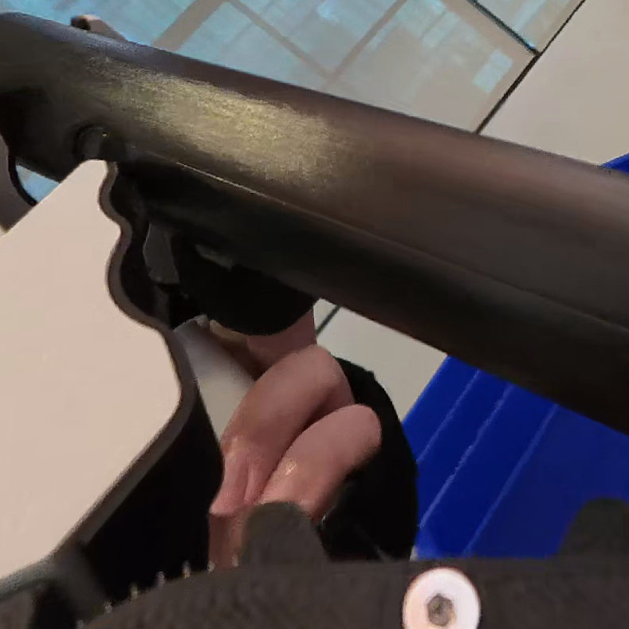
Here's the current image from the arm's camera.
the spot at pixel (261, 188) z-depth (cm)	11.5
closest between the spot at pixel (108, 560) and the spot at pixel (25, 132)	spot at pixel (108, 560)
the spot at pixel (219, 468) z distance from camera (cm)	8.8
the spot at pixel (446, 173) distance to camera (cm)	10.1
